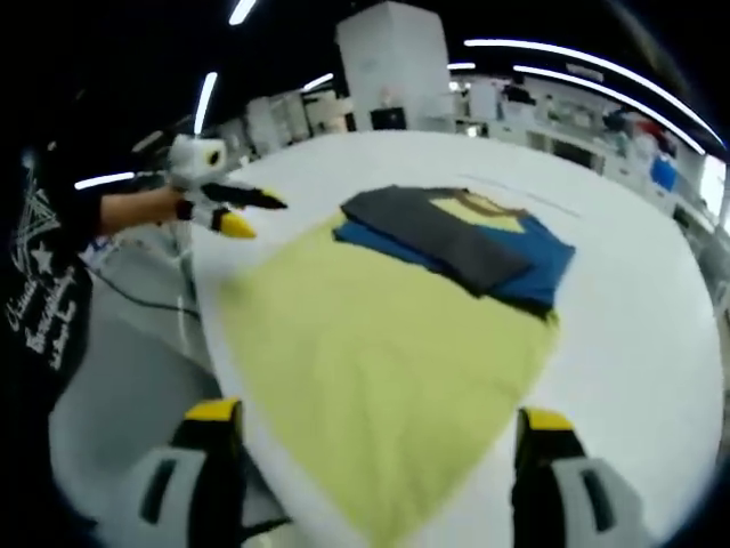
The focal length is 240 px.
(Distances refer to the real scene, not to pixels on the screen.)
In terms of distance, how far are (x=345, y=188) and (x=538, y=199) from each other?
413 millimetres

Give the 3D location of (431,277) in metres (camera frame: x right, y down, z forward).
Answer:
(0.060, -0.019, 0.249)

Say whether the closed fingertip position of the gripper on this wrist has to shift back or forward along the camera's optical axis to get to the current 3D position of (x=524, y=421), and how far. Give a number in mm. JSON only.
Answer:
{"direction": "back", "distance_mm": 50}

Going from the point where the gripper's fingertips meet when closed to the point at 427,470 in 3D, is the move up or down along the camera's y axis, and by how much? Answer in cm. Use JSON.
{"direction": "down", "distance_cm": 5.7}

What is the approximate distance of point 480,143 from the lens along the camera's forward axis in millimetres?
750

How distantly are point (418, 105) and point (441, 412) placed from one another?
10.117 ft

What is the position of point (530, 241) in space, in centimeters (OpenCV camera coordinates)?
(20.5, -7.2, 26.2)

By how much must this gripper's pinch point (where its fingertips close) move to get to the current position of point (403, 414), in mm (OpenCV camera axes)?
(9, 28, 26)

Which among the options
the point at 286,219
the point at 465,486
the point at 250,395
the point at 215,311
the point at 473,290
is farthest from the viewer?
the point at 286,219

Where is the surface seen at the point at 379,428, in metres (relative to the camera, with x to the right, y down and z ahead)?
(0.003, 0.092, 0.149)

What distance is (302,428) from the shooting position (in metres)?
0.15

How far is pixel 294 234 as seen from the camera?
14.76 inches

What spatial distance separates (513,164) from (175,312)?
32.77 inches

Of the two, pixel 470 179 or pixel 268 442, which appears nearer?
pixel 268 442

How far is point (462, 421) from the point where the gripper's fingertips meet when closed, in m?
0.06

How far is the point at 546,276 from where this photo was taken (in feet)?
0.68

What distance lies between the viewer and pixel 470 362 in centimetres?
17.4

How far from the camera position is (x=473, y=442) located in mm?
130

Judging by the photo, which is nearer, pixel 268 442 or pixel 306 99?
pixel 268 442

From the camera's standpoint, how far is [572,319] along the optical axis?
178 mm

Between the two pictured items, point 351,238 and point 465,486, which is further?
point 351,238

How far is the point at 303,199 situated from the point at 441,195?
303 mm

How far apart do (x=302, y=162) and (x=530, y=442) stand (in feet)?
3.47

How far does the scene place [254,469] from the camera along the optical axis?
5.11 inches

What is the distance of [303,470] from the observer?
130 mm

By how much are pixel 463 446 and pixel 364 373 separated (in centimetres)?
9.4

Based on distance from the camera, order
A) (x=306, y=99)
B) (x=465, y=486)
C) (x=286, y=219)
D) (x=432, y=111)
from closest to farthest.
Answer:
(x=465, y=486), (x=286, y=219), (x=432, y=111), (x=306, y=99)
